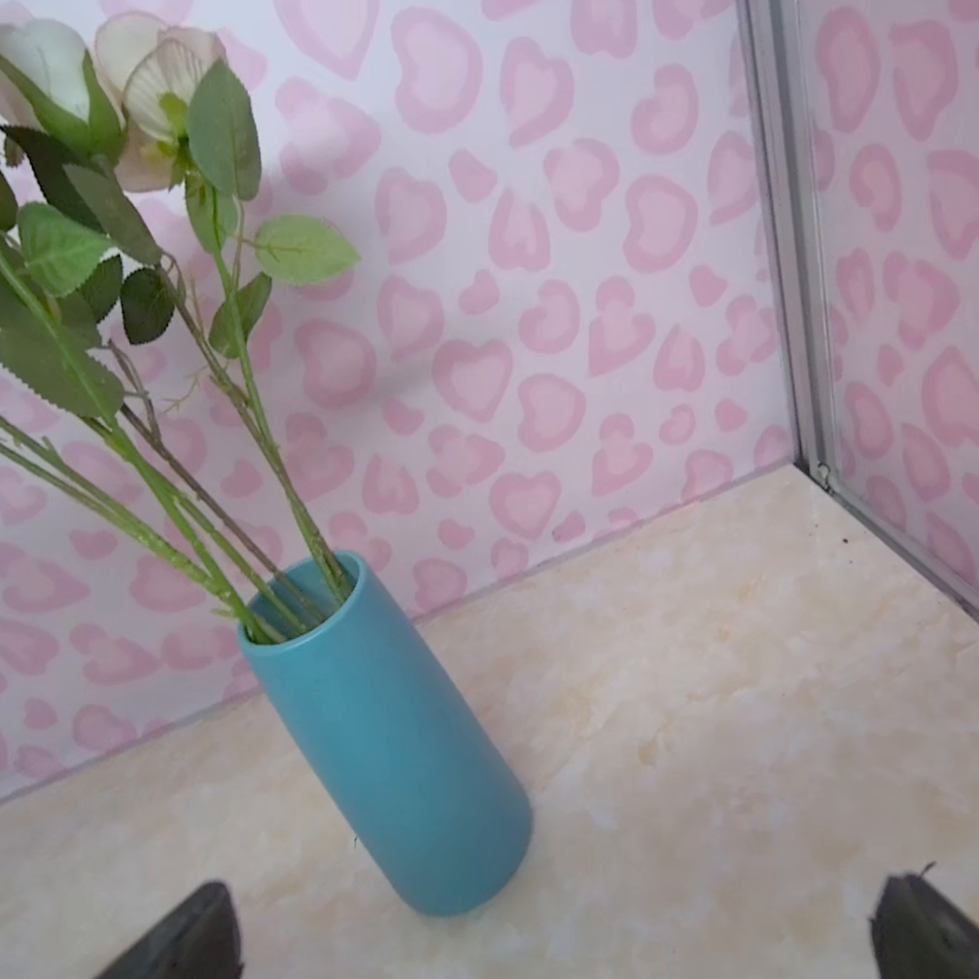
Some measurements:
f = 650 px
Query: Please estimate the real-world length of the blue vase, taking its longest visible dimension.
A. 0.22 m B. 0.39 m
Result: A
